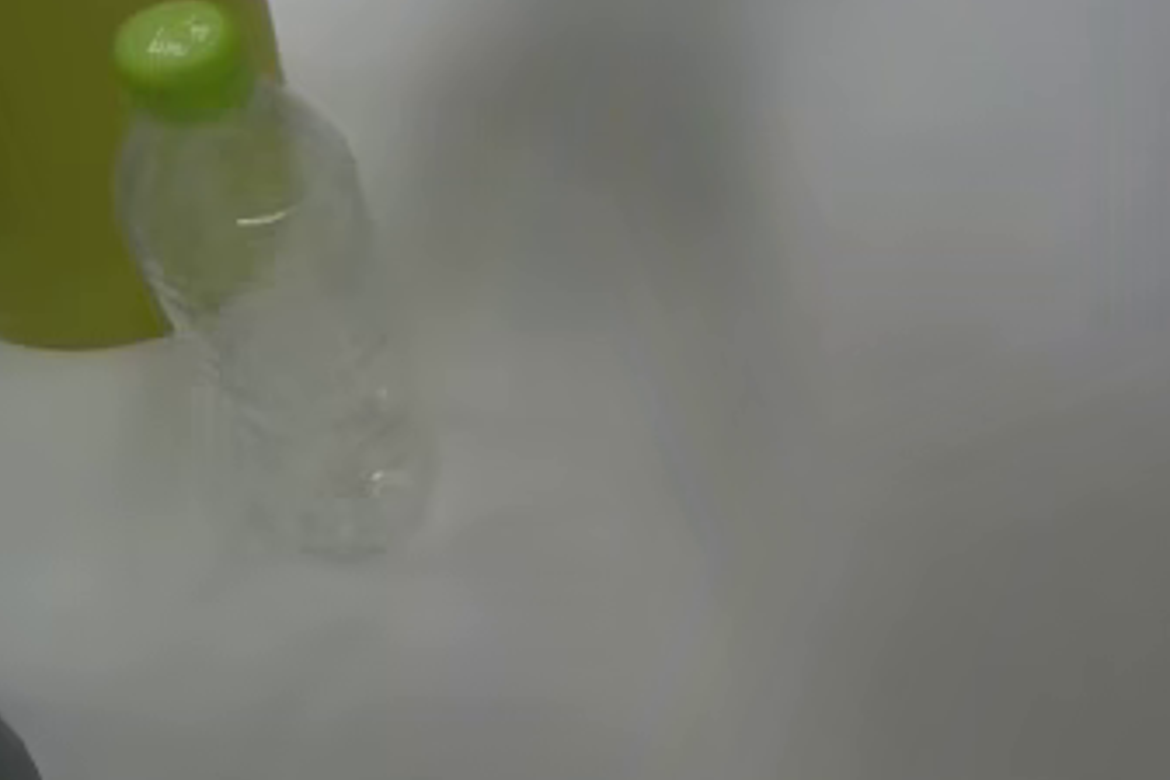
Suppose a life-size photo of the bottle near 252,224 is scaled to the real-world size of the yellow-green cap near 186,53. Does it get reduced? Yes
With x growing to the right, is centre_x minus the yellow-green cap near 186,53's x less than zero? No
Of left or right, which half of the picture contains the yellow-green cap near 186,53? Left
Panning which way, left or right, would bring the bottle near 252,224 through the centre of the view before it exits? Left
At the same distance, could all of the yellow-green cap near 186,53 be captured in a frame sized to just contain the bottle near 252,224? Yes
